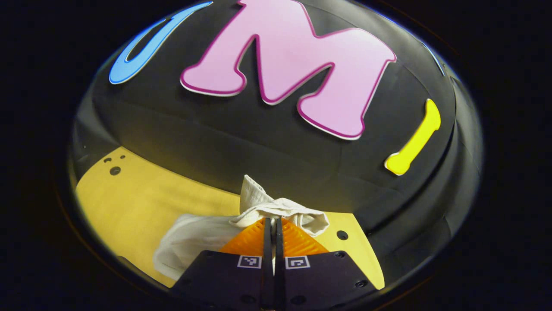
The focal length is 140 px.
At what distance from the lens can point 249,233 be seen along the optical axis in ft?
0.330

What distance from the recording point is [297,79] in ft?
0.560

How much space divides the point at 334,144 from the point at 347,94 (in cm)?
10.9

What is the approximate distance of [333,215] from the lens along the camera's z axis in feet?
1.557

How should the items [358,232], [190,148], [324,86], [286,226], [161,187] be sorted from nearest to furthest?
[286,226]
[324,86]
[190,148]
[161,187]
[358,232]

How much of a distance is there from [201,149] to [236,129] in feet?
0.332

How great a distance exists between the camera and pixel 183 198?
331 millimetres

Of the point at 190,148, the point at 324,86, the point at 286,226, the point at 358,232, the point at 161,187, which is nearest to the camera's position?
the point at 286,226

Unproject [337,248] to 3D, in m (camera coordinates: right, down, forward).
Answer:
(0.203, 0.336, 0.328)

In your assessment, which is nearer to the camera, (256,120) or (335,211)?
(256,120)

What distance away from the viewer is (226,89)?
0.587ft

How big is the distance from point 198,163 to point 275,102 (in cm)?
24.5

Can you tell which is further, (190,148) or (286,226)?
(190,148)

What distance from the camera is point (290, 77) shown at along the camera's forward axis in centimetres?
16.9

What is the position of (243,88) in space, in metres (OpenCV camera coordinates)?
(-0.050, -0.119, 0.182)

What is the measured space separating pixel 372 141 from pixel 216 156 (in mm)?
336

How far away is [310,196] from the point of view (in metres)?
0.363

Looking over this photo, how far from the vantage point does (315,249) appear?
7.5 centimetres

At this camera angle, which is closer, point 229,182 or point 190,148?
point 190,148

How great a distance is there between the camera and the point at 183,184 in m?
0.377

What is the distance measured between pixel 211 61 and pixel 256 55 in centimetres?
7.3

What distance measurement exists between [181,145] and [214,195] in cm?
21.7

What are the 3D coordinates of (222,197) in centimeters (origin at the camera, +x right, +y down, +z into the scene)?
(-17.0, 14.2, 40.2)
